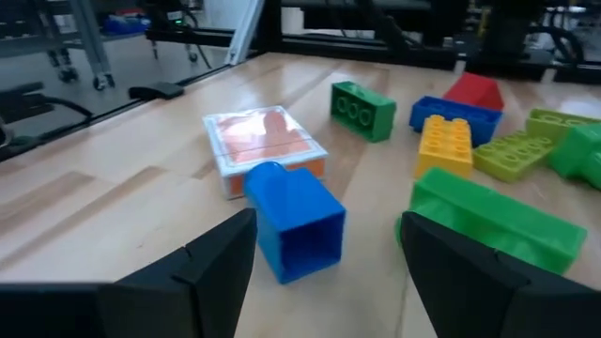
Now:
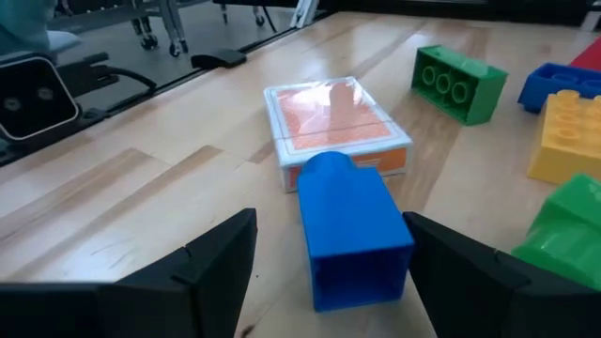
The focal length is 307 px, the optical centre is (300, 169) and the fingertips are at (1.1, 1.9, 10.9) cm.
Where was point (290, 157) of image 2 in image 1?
[231, 168]
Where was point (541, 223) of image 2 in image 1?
[413, 202]
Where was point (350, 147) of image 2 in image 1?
[281, 159]
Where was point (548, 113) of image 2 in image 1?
[424, 130]
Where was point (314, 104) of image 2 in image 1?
[249, 127]
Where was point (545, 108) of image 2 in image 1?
[423, 128]
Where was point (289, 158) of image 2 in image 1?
[230, 169]
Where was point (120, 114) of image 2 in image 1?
[55, 141]
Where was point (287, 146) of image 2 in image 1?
[227, 161]
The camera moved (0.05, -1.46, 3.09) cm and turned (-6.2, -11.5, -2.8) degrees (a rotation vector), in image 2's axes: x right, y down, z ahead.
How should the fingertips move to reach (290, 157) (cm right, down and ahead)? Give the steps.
In image 1: (231, 168)
Lens distortion: small
Corrected for the turn = (231, 168) rotated by (6.2, 11.5, 2.8) degrees = (294, 133)
Parallax in y = 133 − 157 = -24 px
Pixels from centre = 133 − 169 = -36 px
Depth = (focal length × move down − pixels from centre × move ahead) / parallax = (307 × (-1.46) − (-36) × 3.09) / (-24) = (-448.22 − (-111.24)) / (-24) = -336.98 / (-24) = 14.0 cm
Right of the camera = (x − centre x) × depth / focal length = (290 − 300) × 14.0 / 307 = -0.5 cm
Down from the camera = (y − centre y) × depth / focal length = (157 − 169) × 14.0 / 307 = -0.5 cm
Offset = (right, down, depth) − fingertips = (-0.5, -0.5, 14.0) − (1.1, 1.9, 10.9) = (-1.6, -2.4, 3.1) cm
Between the fingers? no
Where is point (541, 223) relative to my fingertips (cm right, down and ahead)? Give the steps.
In image 1: (413, 202)
Lens distortion: small
Corrected for the turn = (413, 202) rotated by (6.2, 11.5, 2.8) degrees = (487, 178)
Parallax in x = 487 − 541 = -54 px
Pixels from centre = 487 − 300 = 187 px
Depth = (focal length × move right − pixels from centre × move ahead) / parallax = (307 × 0.05 − 187 × 3.09) / (-54) = (15.35 − 577.83) / (-54) = -562.48 / (-54) = 10.4 cm
Right of the camera = (x − centre x) × depth / focal length = (541 − 300) × 10.4 / 307 = 8.2 cm
Down from the camera = (y − centre y) × depth / focal length = (223 − 169) × 10.4 / 307 = 1.8 cm
Offset = (right, down, depth) − fingertips = (8.2, 1.8, 10.4) − (1.1, 1.9, 10.9) = (7.1, -0.1, -0.5) cm
Between the fingers? no
